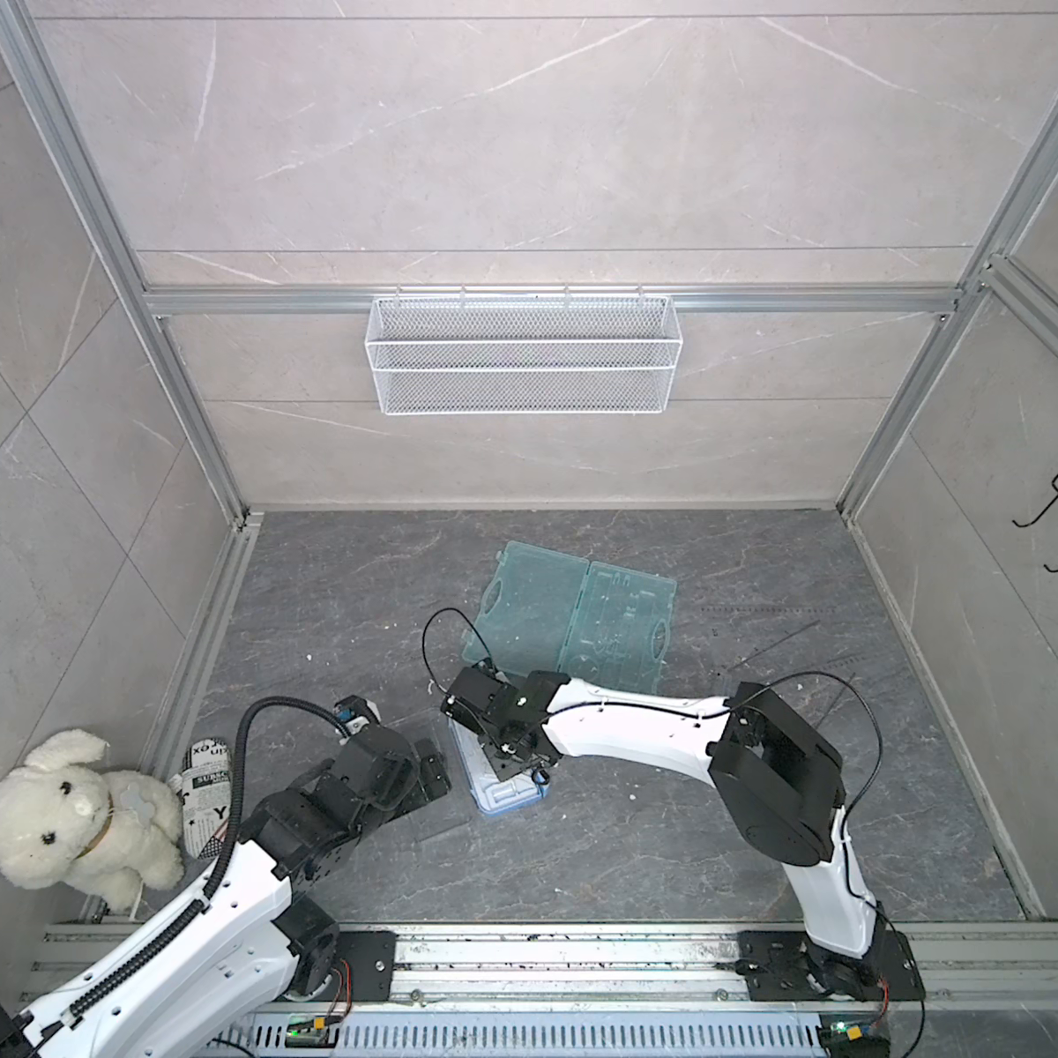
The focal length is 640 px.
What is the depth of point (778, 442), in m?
1.16
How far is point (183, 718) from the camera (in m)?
0.99
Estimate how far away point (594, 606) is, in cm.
108.5
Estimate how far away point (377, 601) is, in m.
1.10
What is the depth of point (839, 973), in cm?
64.1
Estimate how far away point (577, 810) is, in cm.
87.2
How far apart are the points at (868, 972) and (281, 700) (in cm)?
64.7
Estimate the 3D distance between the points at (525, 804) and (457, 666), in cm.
23.9
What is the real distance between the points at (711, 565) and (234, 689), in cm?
82.2
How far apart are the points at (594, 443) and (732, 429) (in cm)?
24.3
